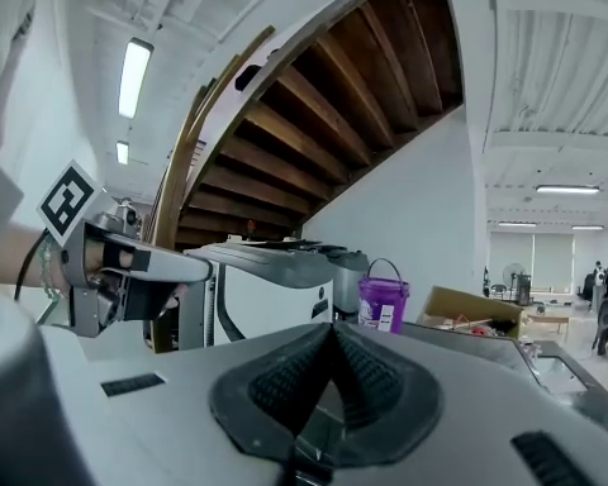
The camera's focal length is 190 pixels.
Prompt: Tell me the distance from the camera to the bucket at (384, 299). Roughly is fine. Spell it out.
Response: Fifty-one centimetres

Prompt: Tell me whether pixel (490, 271) is closer to the camera than pixel (435, 229). (yes/no)
Response: No

Prompt: What distance separates pixel (265, 190) from the camera? Roughly is fine. Spell it out.
Response: One hundred sixty-five centimetres

Prompt: Is it pixel (257, 248) or pixel (402, 100) that's farther from the camera?
Response: Pixel (402, 100)

Prompt: Give the depth of pixel (516, 228) relative to the camera. Roughly is fine. Spell it out.
Response: Three hundred four centimetres

Prompt: Find the depth of pixel (436, 274). Roughly is fine. Spell it out.
Response: One hundred thirty-one centimetres

